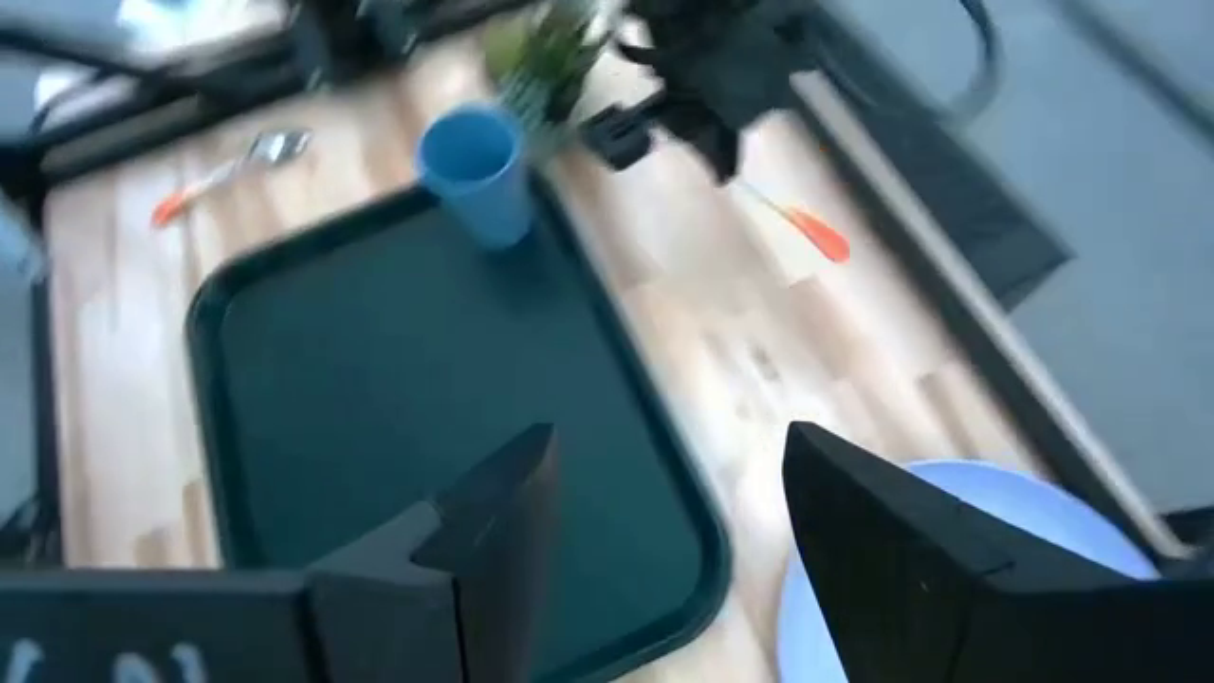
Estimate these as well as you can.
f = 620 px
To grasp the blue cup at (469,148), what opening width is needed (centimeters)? Around 7.8 cm
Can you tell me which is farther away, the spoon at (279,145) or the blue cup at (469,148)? The spoon
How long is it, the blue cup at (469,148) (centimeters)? Around 11.7 cm
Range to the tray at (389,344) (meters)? Around 0.537 m
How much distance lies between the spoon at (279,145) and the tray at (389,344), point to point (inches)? Around 11.1 in
